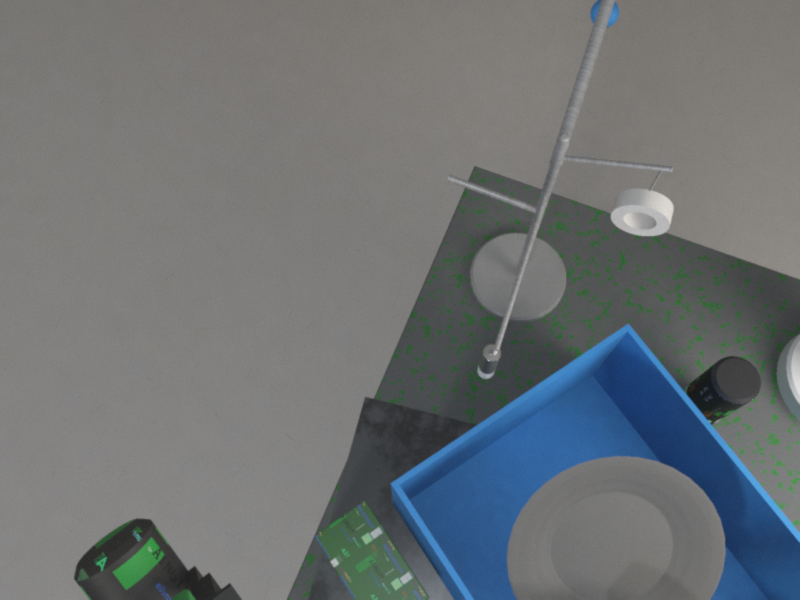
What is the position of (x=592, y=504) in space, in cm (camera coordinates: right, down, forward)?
(18.5, 19.7, 76.3)

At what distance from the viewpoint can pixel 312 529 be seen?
1.62 meters

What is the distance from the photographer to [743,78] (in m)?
2.02

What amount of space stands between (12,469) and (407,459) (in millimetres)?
1100

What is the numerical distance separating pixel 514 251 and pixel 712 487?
373 millimetres

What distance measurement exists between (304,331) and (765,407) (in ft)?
3.41

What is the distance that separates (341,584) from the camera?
35.58 inches

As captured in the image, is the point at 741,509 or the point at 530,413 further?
the point at 530,413

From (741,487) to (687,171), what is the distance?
1.27m

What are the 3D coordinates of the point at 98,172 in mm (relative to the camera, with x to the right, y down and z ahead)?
(-733, -310, 1927)

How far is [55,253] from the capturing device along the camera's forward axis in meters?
1.85

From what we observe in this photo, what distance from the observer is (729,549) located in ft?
2.98

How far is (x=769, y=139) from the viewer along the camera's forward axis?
1.95 metres

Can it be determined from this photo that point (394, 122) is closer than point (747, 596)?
No

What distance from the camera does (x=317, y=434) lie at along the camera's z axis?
168.9 centimetres

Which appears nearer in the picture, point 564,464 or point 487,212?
point 564,464

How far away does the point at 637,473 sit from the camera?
29.30 inches
